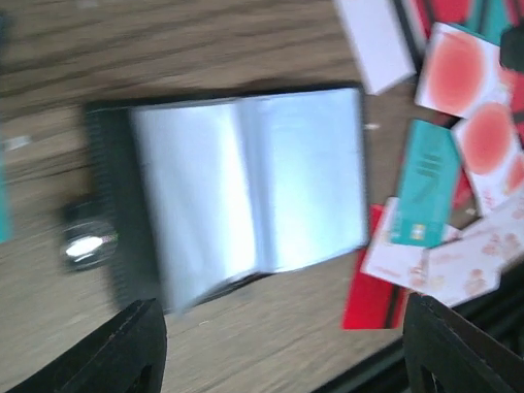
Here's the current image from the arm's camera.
TCP to the teal card @ column 430, row 169 along tool axis = 0.185 meters.
required lateral move for the teal card @ column 430, row 169 = Right.
